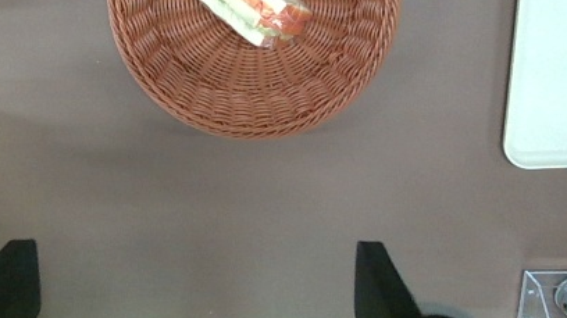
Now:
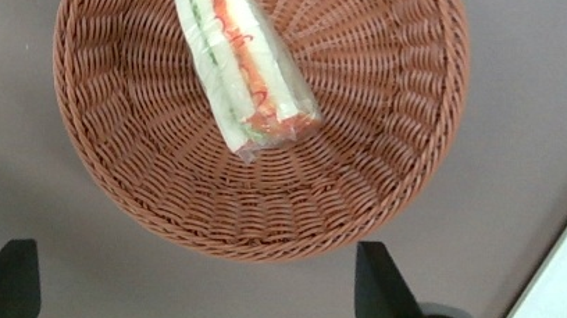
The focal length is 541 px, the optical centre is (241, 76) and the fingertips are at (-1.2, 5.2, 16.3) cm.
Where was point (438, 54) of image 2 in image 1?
out of view
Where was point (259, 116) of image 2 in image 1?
[264, 17]
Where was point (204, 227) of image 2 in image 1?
[270, 119]
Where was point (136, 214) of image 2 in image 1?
[221, 131]
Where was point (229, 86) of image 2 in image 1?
[238, 10]
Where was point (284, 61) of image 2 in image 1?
out of view
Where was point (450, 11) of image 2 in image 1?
out of view
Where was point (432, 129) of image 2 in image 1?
out of view
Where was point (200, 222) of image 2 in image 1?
[266, 118]
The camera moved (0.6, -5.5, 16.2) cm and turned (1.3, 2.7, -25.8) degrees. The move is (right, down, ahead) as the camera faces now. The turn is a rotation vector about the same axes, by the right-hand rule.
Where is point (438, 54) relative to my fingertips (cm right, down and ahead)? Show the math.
Match in image 1: out of view, so can't triangulate
Depth ≈ 37.7 cm
Right of the camera = (x - centre x) * depth / focal length = (438 - 241) * 37.7 / 541 = 13.7 cm
Down from the camera = (y - centre y) * depth / focal length = (54 - 76) * 37.7 / 541 = -1.5 cm
Offset = (right, down, depth) - fingertips = (13.7, -1.5, 37.7) - (-1.2, 5.2, 16.3) = (14.9, -6.7, 21.4) cm
Between the fingers? no
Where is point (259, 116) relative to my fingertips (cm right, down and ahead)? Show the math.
Match in image 1: (264, 17)
Lens distortion: small
With the camera's turn undone = (264, 17) rotated by (-1.3, -2.7, 25.8) degrees = (260, 39)
Parallax in y = 39 - 116 = -77 px
Pixels from centre = 39 - 76 = -37 px
Depth = (focal length * move down - pixels from centre * move ahead) / parallax = (541 * (-5.5) - (-37) * 16.2) / (-77) = (-2975.5 - (-599.4)) / (-77) = -2376.1 / (-77) = 30.9 cm
Right of the camera = (x - centre x) * depth / focal length = (259 - 241) * 30.9 / 541 = 1.0 cm
Down from the camera = (y - centre y) * depth / focal length = (116 - 76) * 30.9 / 541 = 2.3 cm
Offset = (right, down, depth) - fingertips = (1.0, 2.3, 30.9) - (-1.2, 5.2, 16.3) = (2.2, -2.9, 14.6) cm
Between the fingers? no
